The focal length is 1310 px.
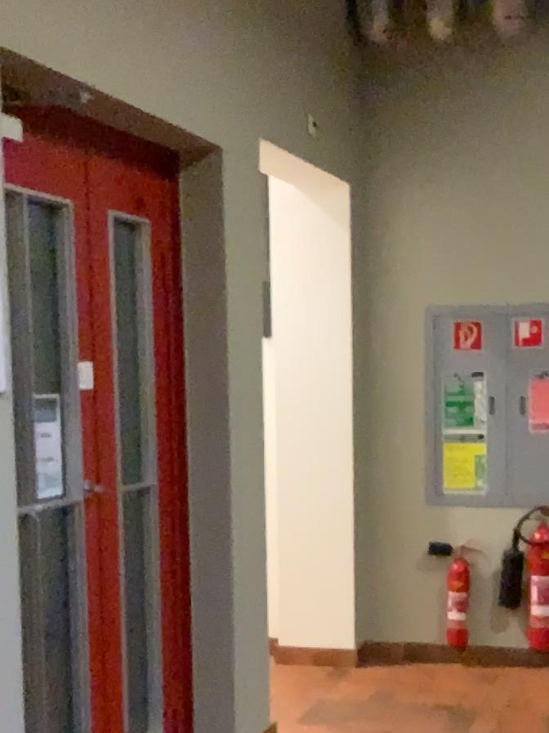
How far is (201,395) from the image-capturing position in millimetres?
4561

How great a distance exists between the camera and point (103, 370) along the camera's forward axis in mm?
4196

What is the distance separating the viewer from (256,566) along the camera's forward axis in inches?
185

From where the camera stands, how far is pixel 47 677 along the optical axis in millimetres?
3840

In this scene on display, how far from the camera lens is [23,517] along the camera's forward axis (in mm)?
3732

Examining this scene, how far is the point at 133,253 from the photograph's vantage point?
4.41m

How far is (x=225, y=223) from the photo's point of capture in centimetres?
457
